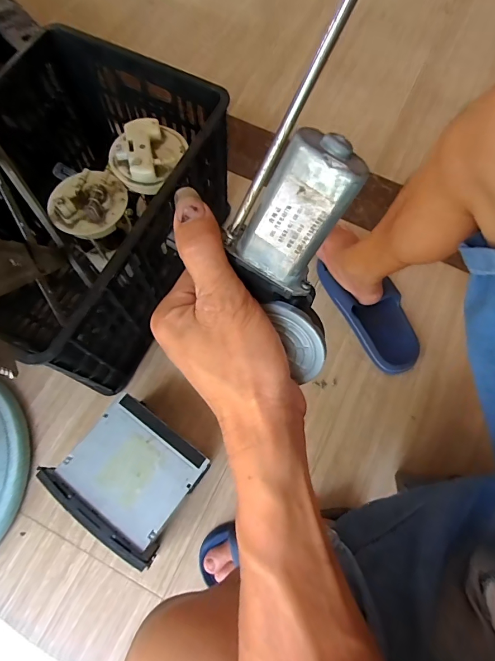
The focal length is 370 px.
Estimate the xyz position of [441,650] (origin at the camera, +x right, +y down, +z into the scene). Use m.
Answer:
(0.130, 0.215, 0.252)

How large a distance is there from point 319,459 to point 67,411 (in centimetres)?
46.6

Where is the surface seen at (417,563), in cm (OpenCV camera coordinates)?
(13.4, 18.4, 29.7)

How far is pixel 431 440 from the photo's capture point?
2.260ft

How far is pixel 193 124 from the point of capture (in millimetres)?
655

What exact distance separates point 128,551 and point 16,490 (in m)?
0.25

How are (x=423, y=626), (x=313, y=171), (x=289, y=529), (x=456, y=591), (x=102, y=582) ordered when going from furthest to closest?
(x=102, y=582), (x=456, y=591), (x=423, y=626), (x=289, y=529), (x=313, y=171)

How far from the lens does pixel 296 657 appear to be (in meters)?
0.17

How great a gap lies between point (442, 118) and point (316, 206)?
1.06 meters

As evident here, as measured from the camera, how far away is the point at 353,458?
0.69 metres

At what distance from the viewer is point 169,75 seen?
1.933ft

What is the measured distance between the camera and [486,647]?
0.26m

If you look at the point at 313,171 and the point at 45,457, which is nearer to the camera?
the point at 313,171

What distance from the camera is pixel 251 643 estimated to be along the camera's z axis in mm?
184

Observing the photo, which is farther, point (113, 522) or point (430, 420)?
point (430, 420)

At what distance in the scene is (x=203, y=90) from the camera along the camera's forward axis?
58.6 centimetres

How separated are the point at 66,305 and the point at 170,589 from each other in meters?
0.54

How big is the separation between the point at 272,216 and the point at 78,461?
517 mm

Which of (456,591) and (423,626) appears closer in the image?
(423,626)

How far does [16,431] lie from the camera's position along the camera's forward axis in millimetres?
653

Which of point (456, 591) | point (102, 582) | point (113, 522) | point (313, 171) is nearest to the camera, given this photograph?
point (313, 171)

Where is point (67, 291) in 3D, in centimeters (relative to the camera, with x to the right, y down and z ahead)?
(-35.8, -7.7, 74.5)

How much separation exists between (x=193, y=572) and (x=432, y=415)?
50.3 cm
